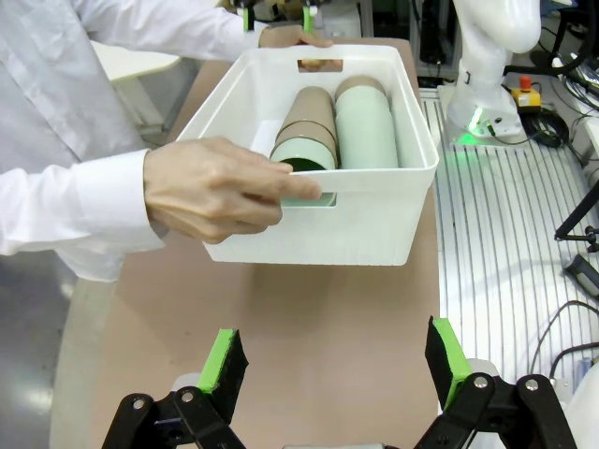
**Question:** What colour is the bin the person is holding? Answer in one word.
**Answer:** White

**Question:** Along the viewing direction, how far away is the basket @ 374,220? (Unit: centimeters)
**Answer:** Roughly 31.6 cm

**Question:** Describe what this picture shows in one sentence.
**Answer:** A person in a white long-sleeved top holds a white plastic bin containing tan and pale green cylindrical items over a brown work surface, with black and green gripper fingers in the foreground and a white robot arm behind.

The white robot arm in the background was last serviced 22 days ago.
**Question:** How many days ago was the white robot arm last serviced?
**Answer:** 22 days ago

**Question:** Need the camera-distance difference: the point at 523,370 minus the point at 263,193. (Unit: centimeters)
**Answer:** Roughly 27.5 cm

